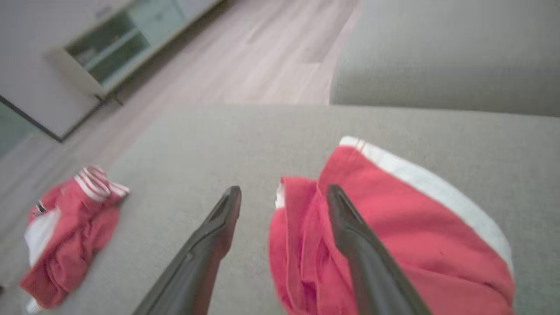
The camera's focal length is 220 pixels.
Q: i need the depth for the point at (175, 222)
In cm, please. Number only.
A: 27.8
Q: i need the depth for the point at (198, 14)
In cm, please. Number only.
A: 200.5
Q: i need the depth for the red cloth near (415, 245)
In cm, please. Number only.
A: 12.5
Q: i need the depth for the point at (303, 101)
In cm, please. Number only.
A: 96.9
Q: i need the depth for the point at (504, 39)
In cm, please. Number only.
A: 32.2
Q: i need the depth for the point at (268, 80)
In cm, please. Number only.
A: 117.1
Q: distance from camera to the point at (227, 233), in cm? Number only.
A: 8.8
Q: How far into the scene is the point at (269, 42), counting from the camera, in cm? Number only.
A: 145.5
